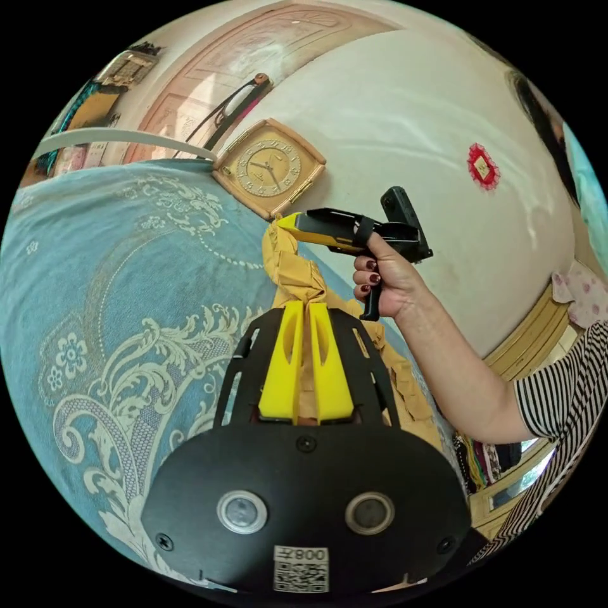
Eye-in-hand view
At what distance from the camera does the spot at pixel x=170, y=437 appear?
13.5 centimetres or so.
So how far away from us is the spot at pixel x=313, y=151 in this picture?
73.2 centimetres.
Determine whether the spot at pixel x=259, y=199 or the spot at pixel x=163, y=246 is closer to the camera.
the spot at pixel x=163, y=246
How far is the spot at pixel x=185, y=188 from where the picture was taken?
Depth: 50.2 centimetres.
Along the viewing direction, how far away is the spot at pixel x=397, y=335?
Around 127.2 centimetres.
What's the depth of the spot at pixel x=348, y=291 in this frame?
101.8 centimetres or so.
